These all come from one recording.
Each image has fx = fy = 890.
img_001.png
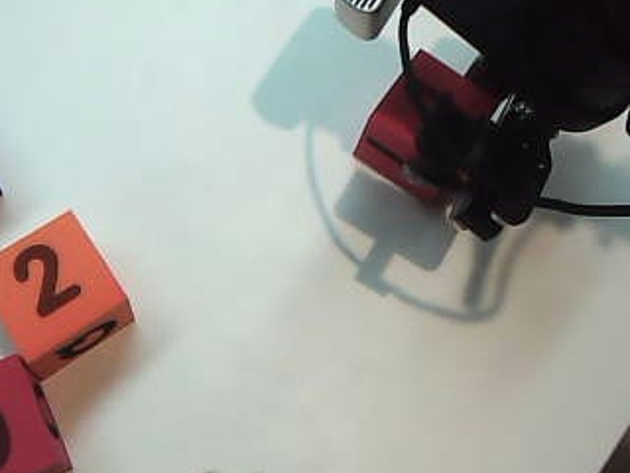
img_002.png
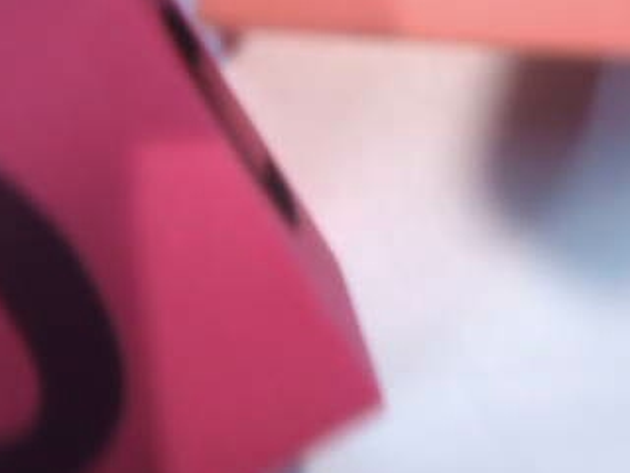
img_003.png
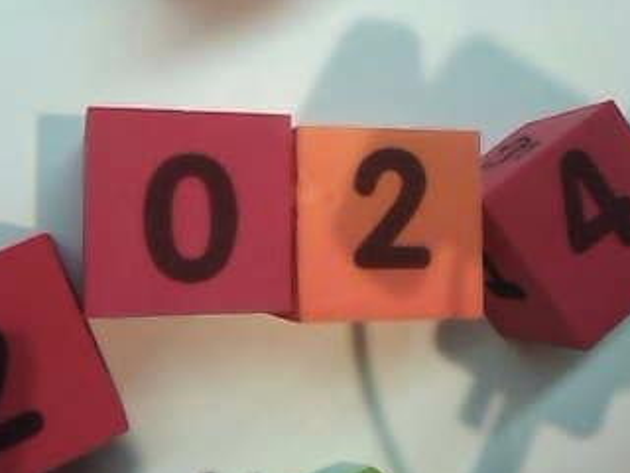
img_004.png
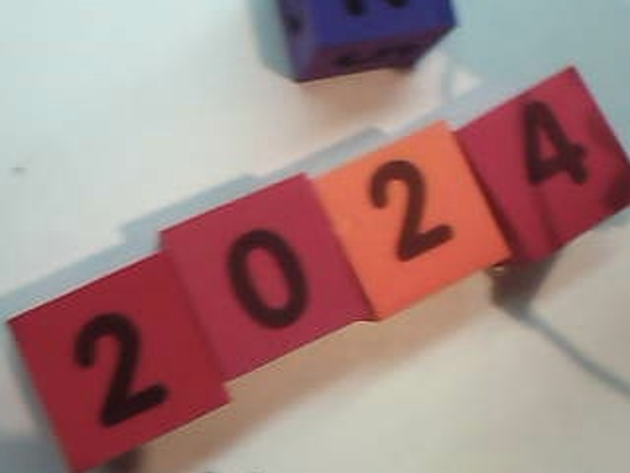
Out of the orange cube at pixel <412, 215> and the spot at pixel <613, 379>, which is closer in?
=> the orange cube at pixel <412, 215>
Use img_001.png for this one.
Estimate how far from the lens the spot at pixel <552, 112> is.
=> 37.3 cm
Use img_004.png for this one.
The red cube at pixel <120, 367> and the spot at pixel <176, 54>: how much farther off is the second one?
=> 5.8 cm
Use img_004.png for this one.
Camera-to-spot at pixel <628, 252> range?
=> 35.7 cm
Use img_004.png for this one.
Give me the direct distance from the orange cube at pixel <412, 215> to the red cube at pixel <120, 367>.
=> 10.2 cm
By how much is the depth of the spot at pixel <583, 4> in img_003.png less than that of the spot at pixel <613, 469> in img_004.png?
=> 4.6 cm
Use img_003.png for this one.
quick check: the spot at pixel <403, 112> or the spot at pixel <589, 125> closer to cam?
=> the spot at pixel <589, 125>
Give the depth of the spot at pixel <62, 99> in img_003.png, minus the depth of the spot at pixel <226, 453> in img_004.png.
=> -6.6 cm
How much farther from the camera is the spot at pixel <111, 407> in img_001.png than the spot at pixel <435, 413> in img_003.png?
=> 15.1 cm
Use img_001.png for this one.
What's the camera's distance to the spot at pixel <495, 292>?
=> 48.0 cm
